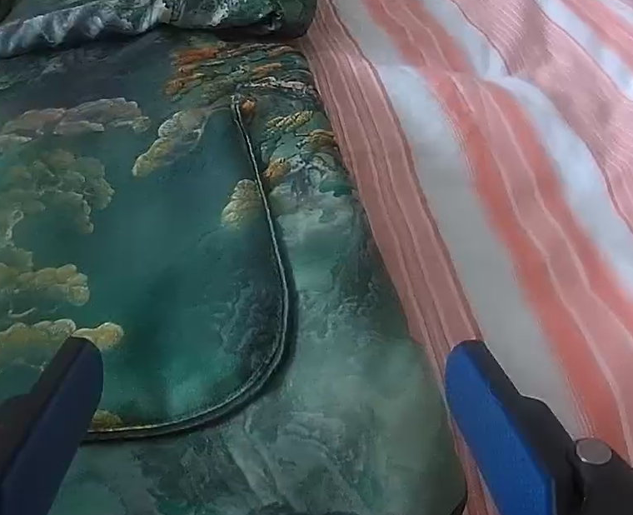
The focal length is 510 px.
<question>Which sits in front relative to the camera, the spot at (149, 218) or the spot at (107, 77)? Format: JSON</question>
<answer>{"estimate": "spot at (149, 218)"}</answer>
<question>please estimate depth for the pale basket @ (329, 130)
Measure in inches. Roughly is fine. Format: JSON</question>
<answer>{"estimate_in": null}</answer>
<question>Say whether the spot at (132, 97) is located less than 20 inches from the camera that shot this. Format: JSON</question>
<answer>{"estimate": true}</answer>
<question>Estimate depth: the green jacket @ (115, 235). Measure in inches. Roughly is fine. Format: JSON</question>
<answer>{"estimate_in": 7}</answer>
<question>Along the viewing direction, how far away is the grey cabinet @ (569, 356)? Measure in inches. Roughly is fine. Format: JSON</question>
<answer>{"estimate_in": null}</answer>
